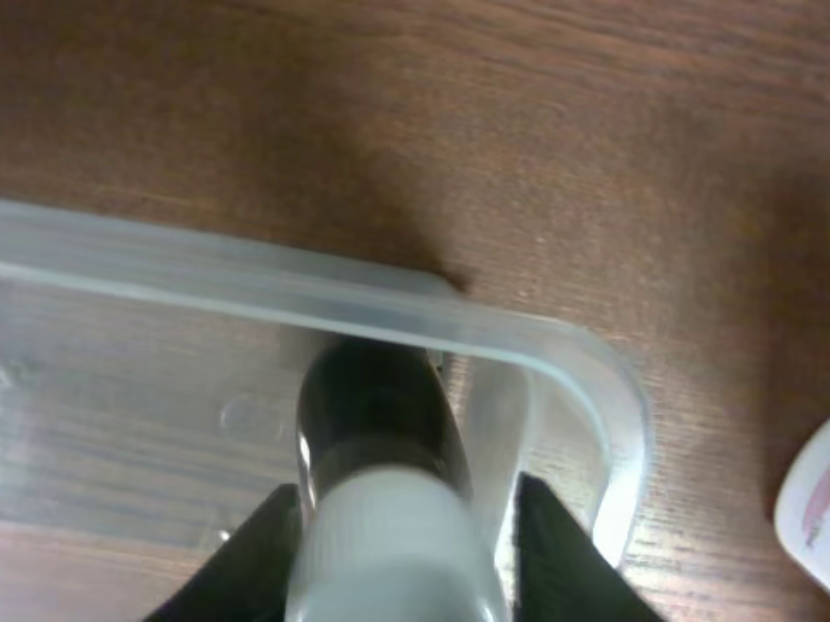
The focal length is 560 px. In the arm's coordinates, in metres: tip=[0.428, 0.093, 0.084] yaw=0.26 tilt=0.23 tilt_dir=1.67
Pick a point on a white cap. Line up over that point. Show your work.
White cap: at (396, 560)
Spot straight below the gripper: (384, 515)
Error right in the picture ≈ 0.001 m
Error up in the picture ≈ 0.007 m (measured parallel to the ground, though from here the point appears below the landing spot)
Picture right, in the arm's axes = (cos(yaw), sin(yaw)) = (cos(0.26), sin(0.26)) = (0.966, 0.257)
Picture up, in the arm's axes = (-sin(yaw), cos(yaw)) = (-0.257, 0.966)
Move = error right * picture right + error up * picture up = 0.001 * (0.966, 0.257) + 0.007 * (-0.257, 0.966) = (-0.001, 0.007) m
Goal = tip + move = (0.428, 0.093) + (-0.001, 0.007) = (0.427, 0.100) m
Length of the move = sqrt((-0.001)^2 + 0.007^2) = 0.007 m
Already lined up (within 0.02 m)? 0.007 < 0.02, so yes
